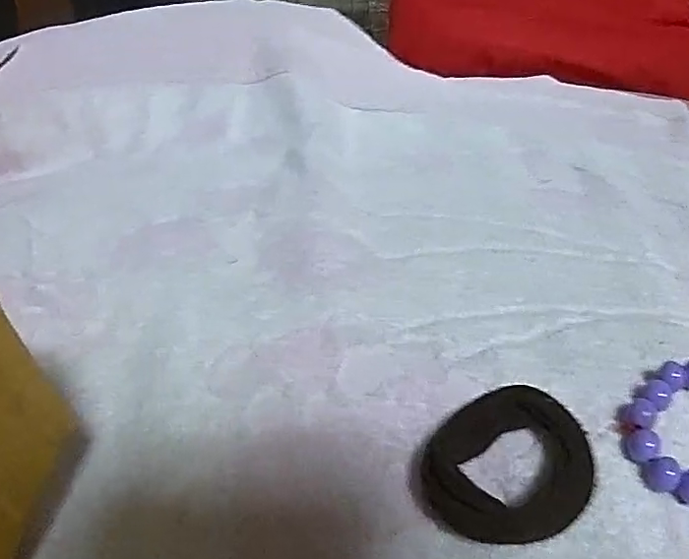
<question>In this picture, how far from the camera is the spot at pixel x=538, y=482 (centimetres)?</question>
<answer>That's 14.6 cm.</answer>
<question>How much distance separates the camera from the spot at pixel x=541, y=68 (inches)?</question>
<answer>It's about 24.5 in away.</answer>
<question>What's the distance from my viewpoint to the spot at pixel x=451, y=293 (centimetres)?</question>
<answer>Roughly 22.1 cm from the viewpoint.</answer>
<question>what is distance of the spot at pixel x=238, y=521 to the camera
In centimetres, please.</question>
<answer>Maybe 14.8 cm.</answer>
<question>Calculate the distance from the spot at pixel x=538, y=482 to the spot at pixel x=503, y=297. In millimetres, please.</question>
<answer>Approximately 85 mm.</answer>
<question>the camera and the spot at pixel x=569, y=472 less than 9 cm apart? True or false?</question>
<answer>False</answer>
